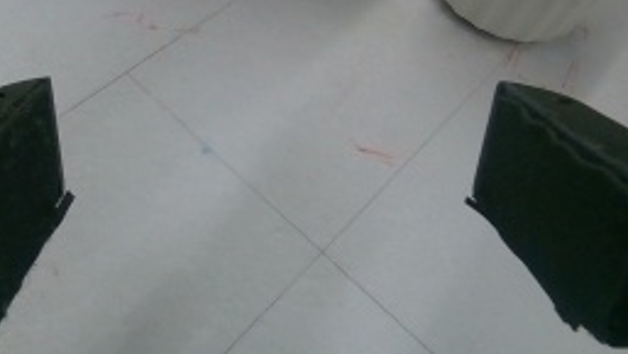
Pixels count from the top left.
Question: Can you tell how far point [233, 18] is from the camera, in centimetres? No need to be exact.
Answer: 20 cm.

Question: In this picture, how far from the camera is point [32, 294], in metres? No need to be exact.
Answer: 0.14 m.

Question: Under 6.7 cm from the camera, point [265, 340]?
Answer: No.

